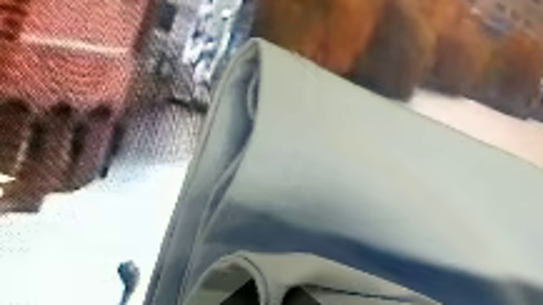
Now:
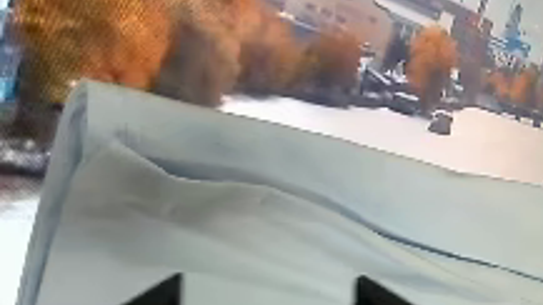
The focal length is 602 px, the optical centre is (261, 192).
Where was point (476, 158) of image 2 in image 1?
out of view
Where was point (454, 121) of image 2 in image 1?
out of view
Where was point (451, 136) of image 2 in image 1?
out of view
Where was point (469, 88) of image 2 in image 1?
out of view
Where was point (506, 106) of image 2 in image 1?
out of view
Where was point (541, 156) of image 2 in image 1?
out of view
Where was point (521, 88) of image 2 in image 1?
out of view
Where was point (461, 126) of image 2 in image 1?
out of view
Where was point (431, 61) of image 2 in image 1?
out of view
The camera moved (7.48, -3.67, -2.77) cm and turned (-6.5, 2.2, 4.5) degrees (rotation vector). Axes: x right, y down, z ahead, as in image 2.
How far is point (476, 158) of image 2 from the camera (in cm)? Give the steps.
Same point in image 1: out of view, so can't triangulate
Depth by eye ≈ 40.8 cm
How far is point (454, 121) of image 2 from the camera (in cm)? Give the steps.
Same point in image 1: out of view, so can't triangulate
Depth by eye ≈ 39.0 cm
